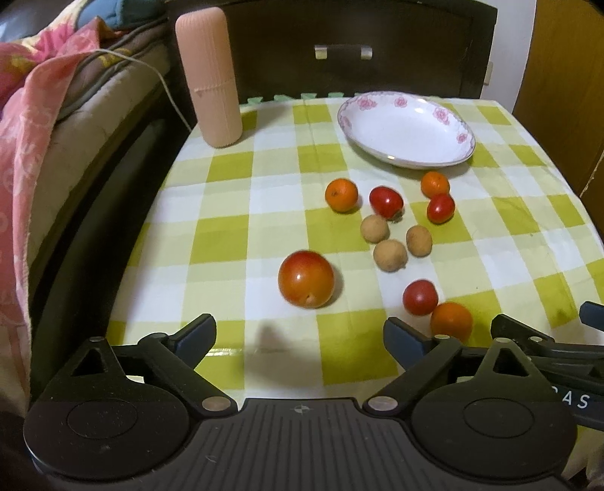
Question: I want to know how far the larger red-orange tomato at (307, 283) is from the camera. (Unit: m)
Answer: 0.198 m or so.

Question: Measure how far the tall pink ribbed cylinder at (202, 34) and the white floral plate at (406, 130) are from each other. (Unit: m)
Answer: Looks like 0.291 m.

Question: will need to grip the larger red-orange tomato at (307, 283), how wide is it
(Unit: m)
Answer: Close to 0.041 m.

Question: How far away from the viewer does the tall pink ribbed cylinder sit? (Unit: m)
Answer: 0.220 m or so.

